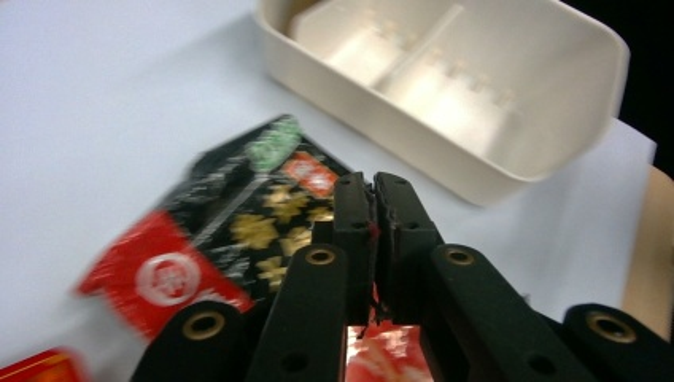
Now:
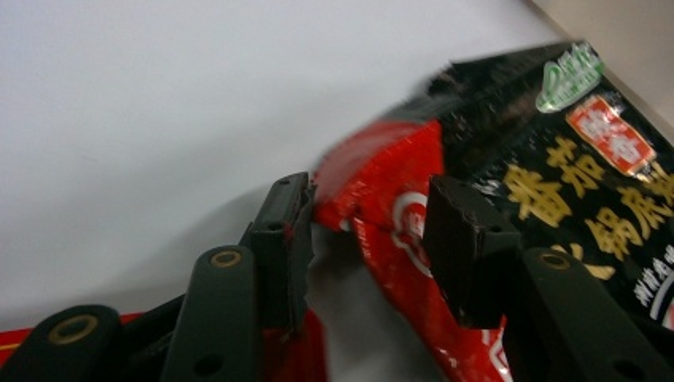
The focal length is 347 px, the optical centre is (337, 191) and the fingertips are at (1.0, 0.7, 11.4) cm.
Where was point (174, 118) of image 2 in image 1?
out of view
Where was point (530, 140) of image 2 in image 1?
[252, 193]
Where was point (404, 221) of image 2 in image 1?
[156, 275]
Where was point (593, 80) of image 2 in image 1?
[297, 141]
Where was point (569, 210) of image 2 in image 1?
[278, 234]
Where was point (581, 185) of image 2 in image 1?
[289, 214]
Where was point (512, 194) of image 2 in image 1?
[236, 235]
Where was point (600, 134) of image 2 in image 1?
[303, 175]
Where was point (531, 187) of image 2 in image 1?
[252, 225]
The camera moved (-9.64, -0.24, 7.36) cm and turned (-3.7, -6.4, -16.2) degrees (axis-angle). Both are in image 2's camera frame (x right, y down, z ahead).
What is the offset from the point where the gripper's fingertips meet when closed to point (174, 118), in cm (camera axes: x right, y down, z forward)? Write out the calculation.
In image 1: out of view, so can't triangulate
Depth by eye ~ 12.4 cm
Right of the camera = (x - centre x) * depth / focal length = (174 - 337) * 12.4 / 347 = -5.8 cm
Down from the camera = (y - centre y) * depth / focal length = (118 - 191) * 12.4 / 347 = -2.6 cm
Offset = (right, down, depth) - fingertips = (-5.8, -2.6, 12.4) - (1.0, 0.7, 11.4) = (-6.8, -3.3, 1.0) cm
Would closing now pinch that exact spot? no
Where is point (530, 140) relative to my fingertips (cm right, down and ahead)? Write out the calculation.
In image 1: (252, 193)
Lens distortion: small
Without the rotation = (252, 193) rotated by (3.7, 6.4, 16.2) degrees = (297, 153)
Parallax in x = 297 - 530 = -233 px
Pixels from centre = 297 - 337 = -40 px
Depth = (focal length * move right - pixels from centre * move ahead) / parallax = (347 * (-9.64) - (-40) * 7.36) / (-233) = (-3345.08 - (-294.4)) / (-233) = -3050.68 / (-233) = 13.1 cm
Right of the camera = (x - centre x) * depth / focal length = (530 - 337) * 13.1 / 347 = 7.3 cm
Down from the camera = (y - centre y) * depth / focal length = (140 - 191) * 13.1 / 347 = -1.9 cm
Offset = (right, down, depth) - fingertips = (7.3, -1.9, 13.1) - (1.0, 0.7, 11.4) = (6.3, -2.6, 1.7) cm
Would closing now pinch that exact spot? no
